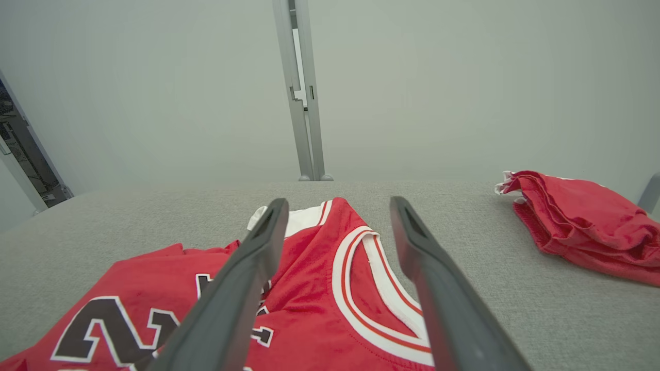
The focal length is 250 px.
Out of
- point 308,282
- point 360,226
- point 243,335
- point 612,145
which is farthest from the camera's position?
point 612,145

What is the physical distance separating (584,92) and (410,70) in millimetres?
430

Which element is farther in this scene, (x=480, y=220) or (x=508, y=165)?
(x=508, y=165)

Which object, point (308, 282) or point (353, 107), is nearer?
point (308, 282)

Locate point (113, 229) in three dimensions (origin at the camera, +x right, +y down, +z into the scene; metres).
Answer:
(-0.321, 0.069, 0.371)

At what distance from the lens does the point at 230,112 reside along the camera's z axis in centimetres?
73.9

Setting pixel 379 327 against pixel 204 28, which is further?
pixel 204 28

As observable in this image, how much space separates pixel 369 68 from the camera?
63.8 cm

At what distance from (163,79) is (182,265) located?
71.6 cm

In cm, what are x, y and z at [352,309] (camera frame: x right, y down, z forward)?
(2.0, 10.7, 21.4)

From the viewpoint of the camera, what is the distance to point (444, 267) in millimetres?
73

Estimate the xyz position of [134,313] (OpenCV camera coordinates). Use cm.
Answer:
(-14.4, 9.6, 18.3)

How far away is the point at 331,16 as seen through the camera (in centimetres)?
59.9

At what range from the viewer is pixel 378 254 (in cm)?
26.9

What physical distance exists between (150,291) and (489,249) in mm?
323

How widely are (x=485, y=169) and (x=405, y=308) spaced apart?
65.2cm

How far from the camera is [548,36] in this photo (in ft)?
1.822

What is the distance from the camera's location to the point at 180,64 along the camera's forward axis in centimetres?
69.3

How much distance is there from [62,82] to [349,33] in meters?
0.910

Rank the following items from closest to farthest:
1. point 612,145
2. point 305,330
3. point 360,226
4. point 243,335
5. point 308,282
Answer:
point 243,335, point 305,330, point 308,282, point 360,226, point 612,145

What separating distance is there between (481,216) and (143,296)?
14.59 inches

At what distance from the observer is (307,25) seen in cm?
61.5

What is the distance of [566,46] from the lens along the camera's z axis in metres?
0.558
